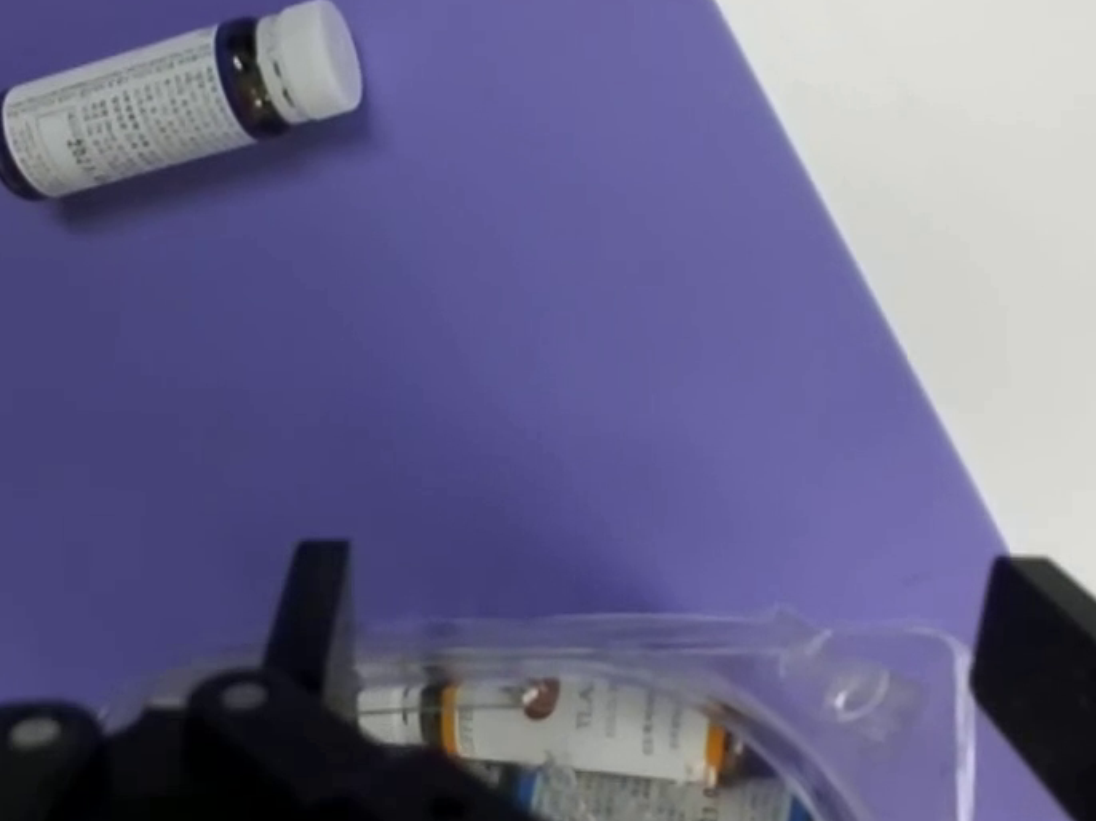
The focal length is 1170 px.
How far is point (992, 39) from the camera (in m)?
0.218
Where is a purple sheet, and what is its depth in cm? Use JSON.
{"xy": [472, 334], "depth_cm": 25.3}
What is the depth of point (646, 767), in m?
0.233
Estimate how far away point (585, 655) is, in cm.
23.8
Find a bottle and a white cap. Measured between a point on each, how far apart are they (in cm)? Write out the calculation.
Bottle: at (202, 95), depth ≈ 23.3 cm
White cap: at (301, 39), depth ≈ 22.8 cm
Gap across the image ≈ 2.2 cm
Depth gap = 23.3 - 22.8 = 0.5 cm
Distance = √(gap across the image² + depth gap²) = √(2.2² + 0.5²) = 2.3 cm
